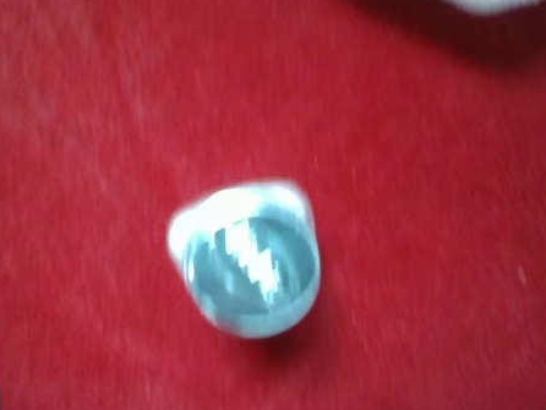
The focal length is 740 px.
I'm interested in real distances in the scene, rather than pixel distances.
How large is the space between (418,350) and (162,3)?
0.150 metres

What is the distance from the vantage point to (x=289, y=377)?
263 mm

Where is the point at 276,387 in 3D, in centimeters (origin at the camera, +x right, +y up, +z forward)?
(0.1, -6.4, 26.2)

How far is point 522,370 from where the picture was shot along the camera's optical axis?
0.887ft

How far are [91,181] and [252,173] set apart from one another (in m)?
0.055

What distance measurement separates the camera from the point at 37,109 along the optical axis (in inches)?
9.85

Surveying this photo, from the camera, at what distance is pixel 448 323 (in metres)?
0.267

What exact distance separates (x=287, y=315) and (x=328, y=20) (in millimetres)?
117

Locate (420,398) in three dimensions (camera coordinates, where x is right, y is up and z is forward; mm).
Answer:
(52, -69, 267)

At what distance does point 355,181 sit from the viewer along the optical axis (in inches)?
10.28

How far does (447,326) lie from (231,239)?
113 millimetres

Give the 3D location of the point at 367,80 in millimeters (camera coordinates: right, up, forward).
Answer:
(33, 43, 260)

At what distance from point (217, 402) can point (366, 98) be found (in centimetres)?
11.8

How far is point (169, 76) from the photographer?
0.832 feet

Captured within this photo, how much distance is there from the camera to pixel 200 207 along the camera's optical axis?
0.255 meters

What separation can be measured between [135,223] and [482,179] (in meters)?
0.122

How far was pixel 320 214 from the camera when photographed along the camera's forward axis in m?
0.260

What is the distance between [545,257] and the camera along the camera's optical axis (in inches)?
10.58
